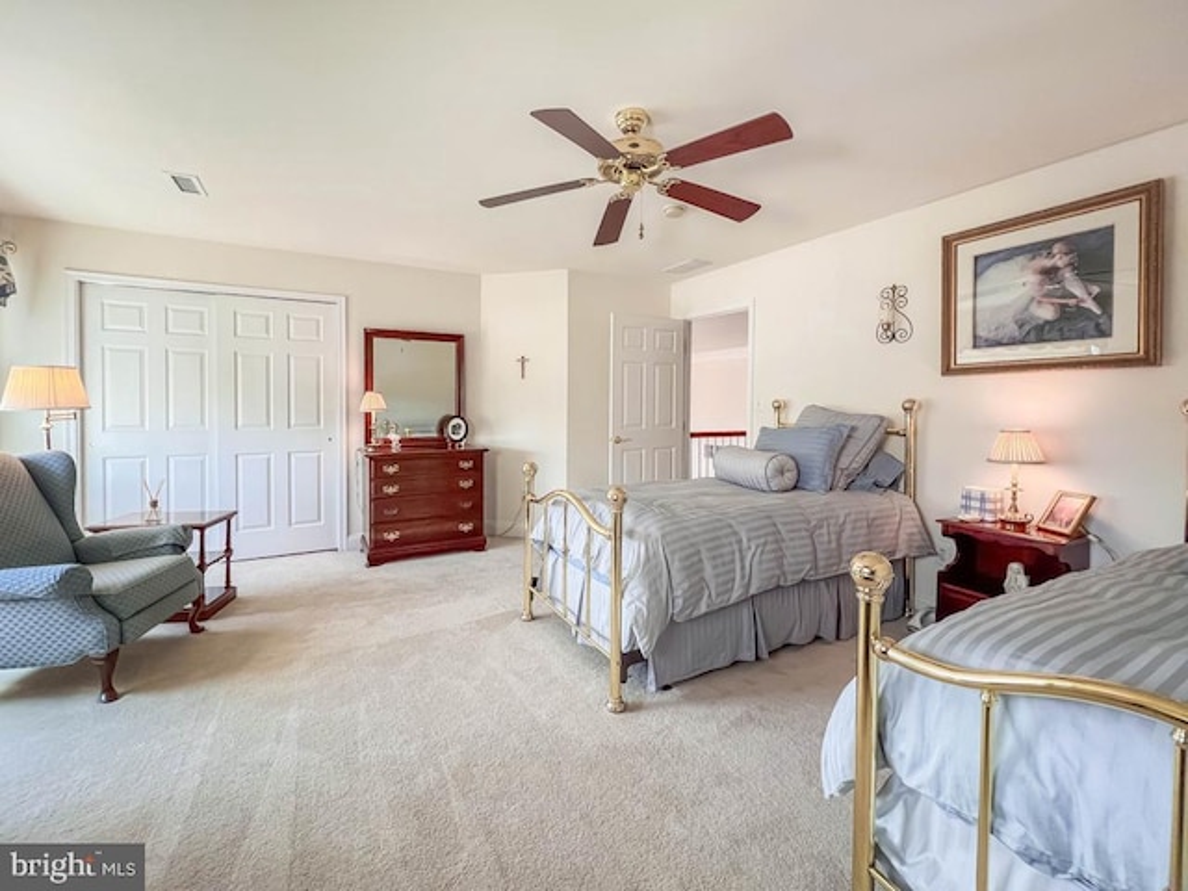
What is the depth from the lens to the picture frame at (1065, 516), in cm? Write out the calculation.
Edges: (1037, 529), (1095, 496)
Physical size parallel to the image plane ≈ 33.2 cm
Apparent size = √((1095 - 1037)² + (529 - 496)²) = 67 px
Focal length ≈ 560 px
Depth = focal length × physical size / apparent size = 560 × 33.2 / 67 = 277.5 cm
